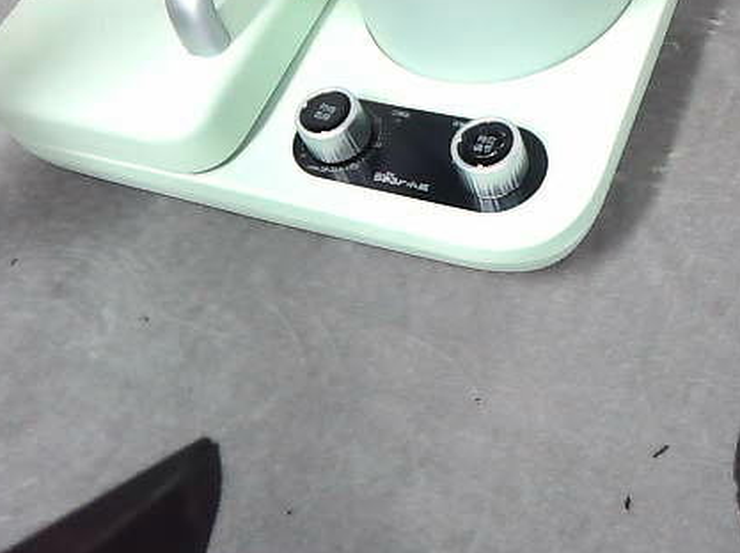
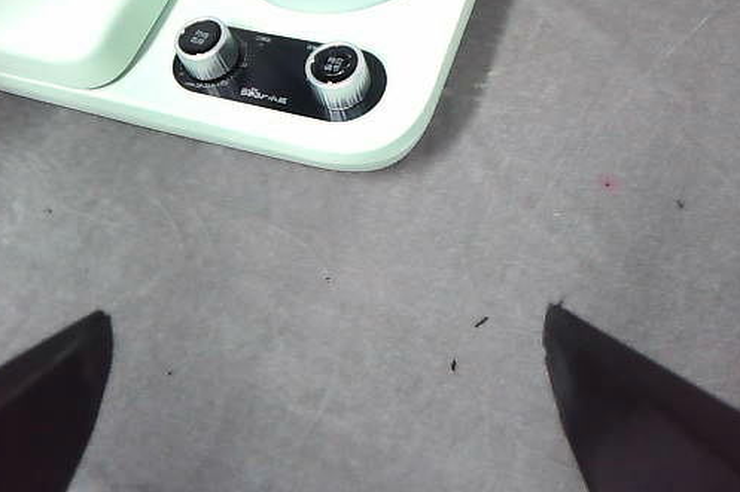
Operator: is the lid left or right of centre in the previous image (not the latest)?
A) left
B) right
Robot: A) left
